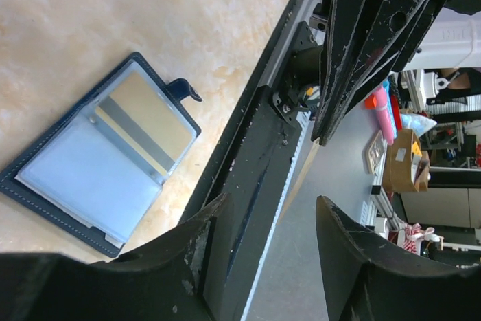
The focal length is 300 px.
Report the distance the card holder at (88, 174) lies ahead of the fingertips along the gripper's heading. Tell me briefly.
Answer: Roughly 61 millimeters ahead of the tips.
Tell me the sideways distance I'd have to cover to line up with the card holder. Tell me briefly.
Answer: Looks like 144 millimeters to the left.
